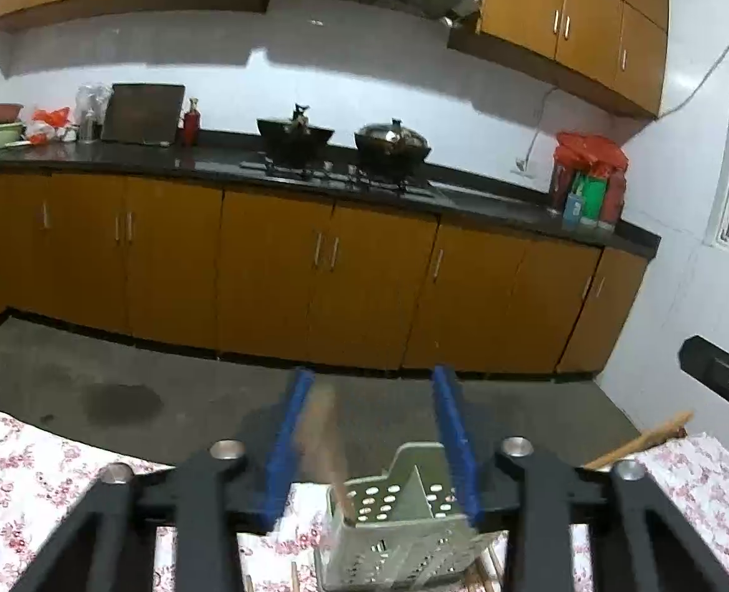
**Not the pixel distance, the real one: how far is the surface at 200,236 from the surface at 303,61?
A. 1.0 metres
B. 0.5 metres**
A.

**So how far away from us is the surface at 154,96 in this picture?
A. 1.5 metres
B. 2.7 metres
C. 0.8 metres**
A.

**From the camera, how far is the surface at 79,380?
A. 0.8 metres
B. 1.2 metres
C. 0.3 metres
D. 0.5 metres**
B.

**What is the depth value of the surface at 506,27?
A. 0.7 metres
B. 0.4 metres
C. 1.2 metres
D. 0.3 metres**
C.

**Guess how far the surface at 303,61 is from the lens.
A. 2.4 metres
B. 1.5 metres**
B.

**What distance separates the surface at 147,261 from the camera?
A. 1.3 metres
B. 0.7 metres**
A.

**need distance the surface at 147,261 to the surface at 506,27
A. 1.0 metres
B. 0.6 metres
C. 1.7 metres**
C.

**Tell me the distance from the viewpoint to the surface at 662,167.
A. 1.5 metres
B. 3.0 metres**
A.

